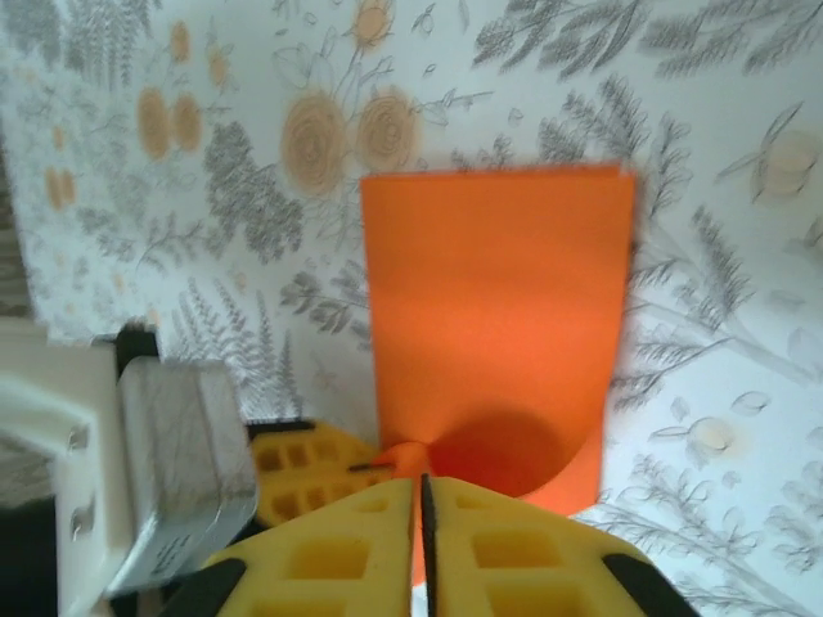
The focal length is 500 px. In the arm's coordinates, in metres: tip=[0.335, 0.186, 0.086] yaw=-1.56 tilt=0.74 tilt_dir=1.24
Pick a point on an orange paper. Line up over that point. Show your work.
Orange paper: pixel (498, 269)
Where the gripper would land: (580, 387)
Gap right in the image ≈ -0.028 m
Gap up in the image ≈ 0.033 m
Image right, in the arm's axes = (cos(yaw), sin(yaw)) = (cos(-1.56), sin(-1.56)) = (0.011, -1.000)
Image up, in the arm's axes = (-sin(yaw), cos(yaw)) = (1.000, 0.011)
Move = gap right * image right + gap up * image up = -0.028 * (0.011, -1.000) + 0.033 * (1.000, 0.011) = (0.033, 0.028) m
Goal = tip + move = (0.335, 0.186) + (0.033, 0.028) = (0.368, 0.214) m
Distance to move = sqrt(0.033^2 + 0.028^2) = 0.043 m
Lined up already (within 0.02 m)? 0.043 >= 0.02, so no
